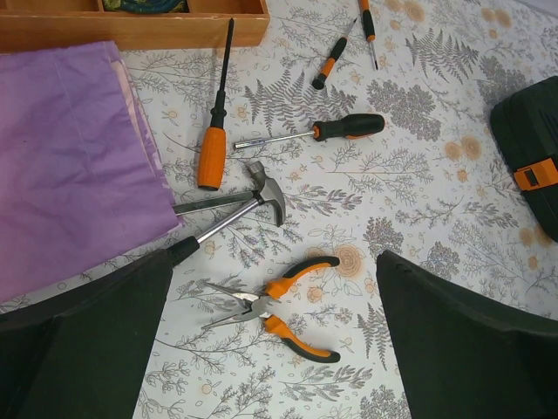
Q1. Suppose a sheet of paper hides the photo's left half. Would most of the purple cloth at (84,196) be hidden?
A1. Yes.

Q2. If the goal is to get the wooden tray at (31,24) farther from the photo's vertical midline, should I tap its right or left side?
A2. Right.

